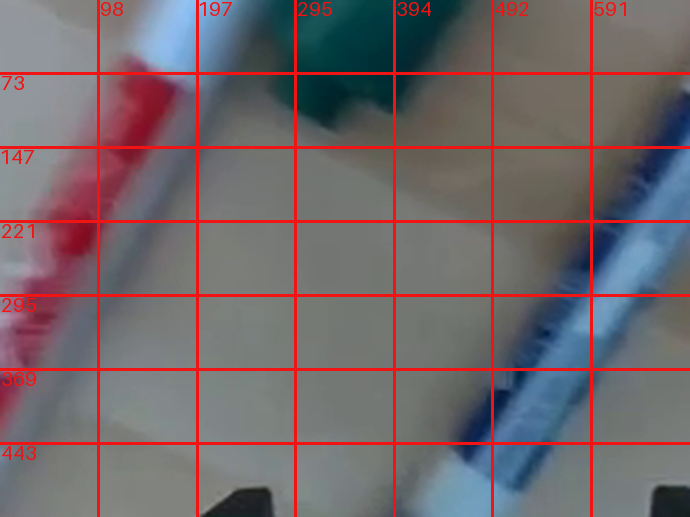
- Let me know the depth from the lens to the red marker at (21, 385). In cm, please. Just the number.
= 11.0
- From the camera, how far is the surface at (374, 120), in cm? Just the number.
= 10.8
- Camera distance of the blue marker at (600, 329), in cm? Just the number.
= 10.3
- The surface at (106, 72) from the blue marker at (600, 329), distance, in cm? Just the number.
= 6.4
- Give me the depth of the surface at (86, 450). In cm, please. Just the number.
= 12.0
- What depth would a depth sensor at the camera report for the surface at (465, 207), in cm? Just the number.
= 11.0
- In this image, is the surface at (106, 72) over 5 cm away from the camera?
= yes
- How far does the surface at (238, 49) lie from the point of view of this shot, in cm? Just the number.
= 10.5
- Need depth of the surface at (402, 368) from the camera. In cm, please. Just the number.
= 11.4
